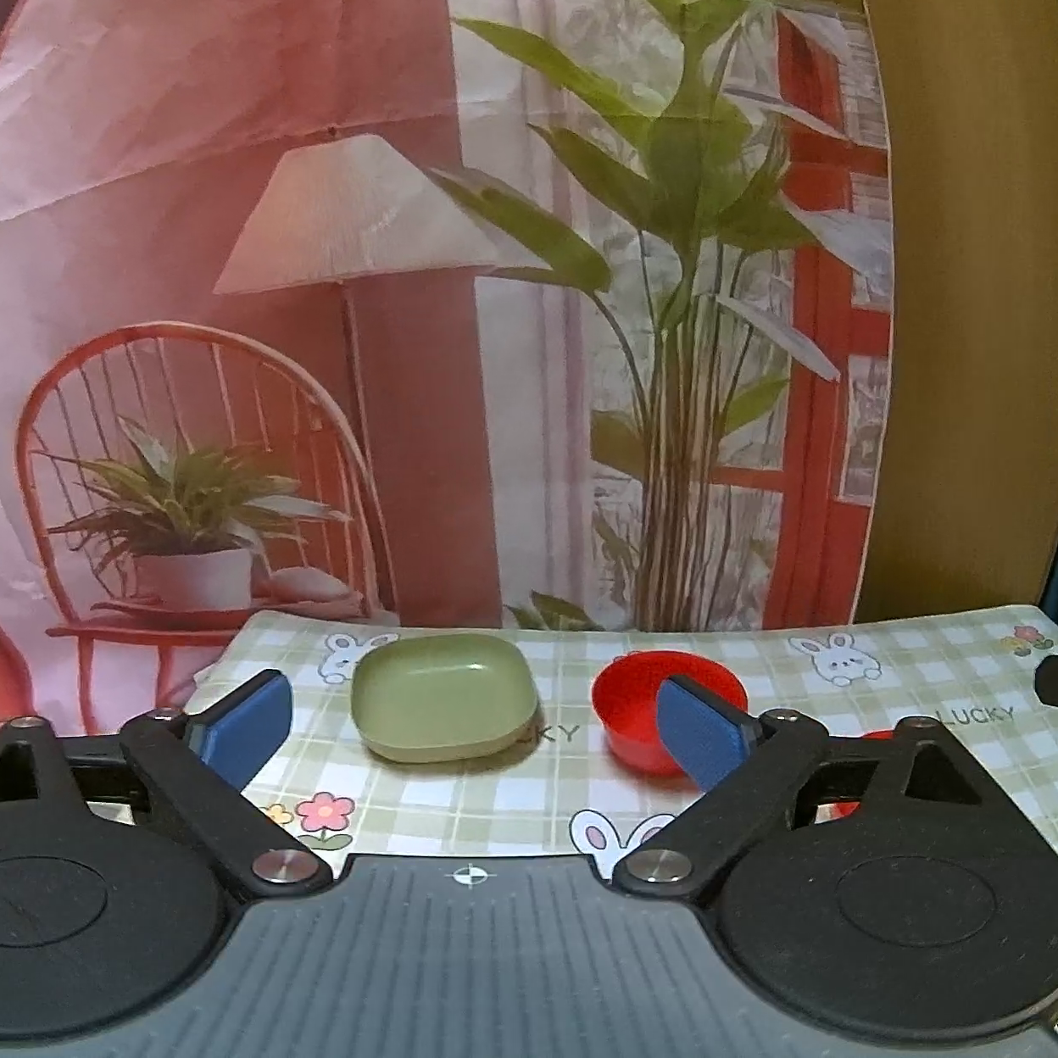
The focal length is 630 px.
- Would the green square plate make it through a 0.071 metres-wide passage?
A) Yes
B) No
- B
